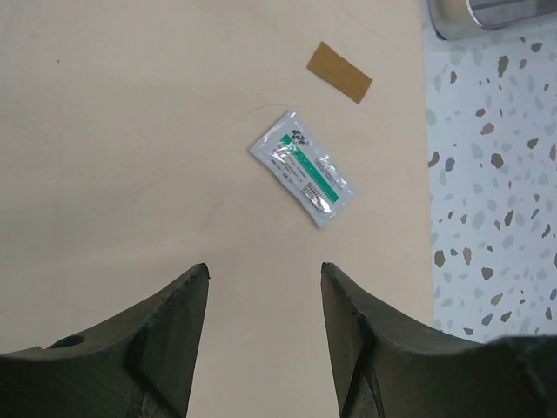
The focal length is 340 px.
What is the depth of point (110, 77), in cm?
22.5
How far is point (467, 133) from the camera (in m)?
0.354
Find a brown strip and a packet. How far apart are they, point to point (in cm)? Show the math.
Brown strip: at (339, 71), depth: about 28.5 cm
Packet: at (302, 167), depth: about 27.7 cm
Difference in the image plane: about 8.8 cm
Depth difference = 28.5 - 27.7 = 0.8 cm
Straight-line distance = sqrt(difference in the image plane^2 + depth difference^2) = sqrt(8.8^2 + 0.8^2) = 8.8 cm
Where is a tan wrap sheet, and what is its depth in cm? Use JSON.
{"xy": [131, 131], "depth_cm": 23.3}
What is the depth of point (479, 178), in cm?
36.7
